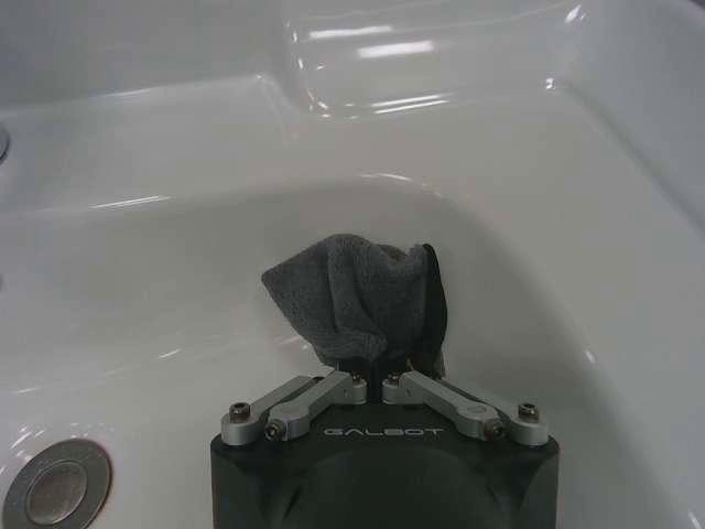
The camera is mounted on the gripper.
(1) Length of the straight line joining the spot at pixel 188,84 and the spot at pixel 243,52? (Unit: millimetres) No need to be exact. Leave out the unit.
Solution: 36
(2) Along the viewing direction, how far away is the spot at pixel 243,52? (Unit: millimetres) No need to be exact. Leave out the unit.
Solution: 240
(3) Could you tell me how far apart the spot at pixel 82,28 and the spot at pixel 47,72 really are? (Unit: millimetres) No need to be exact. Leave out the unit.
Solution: 31
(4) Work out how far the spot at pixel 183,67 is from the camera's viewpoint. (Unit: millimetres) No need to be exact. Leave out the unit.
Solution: 241
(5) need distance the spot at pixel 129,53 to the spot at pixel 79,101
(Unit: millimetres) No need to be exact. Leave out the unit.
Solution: 42
